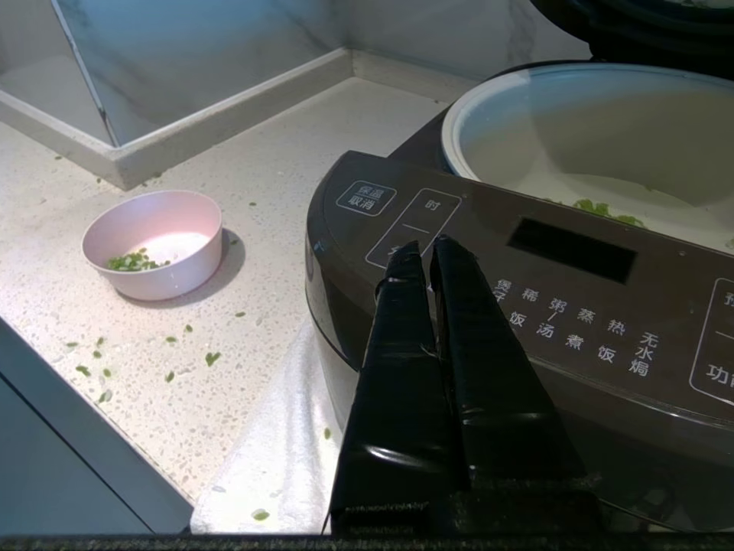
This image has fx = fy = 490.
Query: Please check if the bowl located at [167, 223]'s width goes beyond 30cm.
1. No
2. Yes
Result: 1
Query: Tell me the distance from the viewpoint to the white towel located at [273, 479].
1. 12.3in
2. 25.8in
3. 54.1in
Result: 1
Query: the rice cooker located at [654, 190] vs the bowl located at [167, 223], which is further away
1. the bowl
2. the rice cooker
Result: 1
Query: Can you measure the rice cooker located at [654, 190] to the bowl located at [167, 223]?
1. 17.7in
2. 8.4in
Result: 1
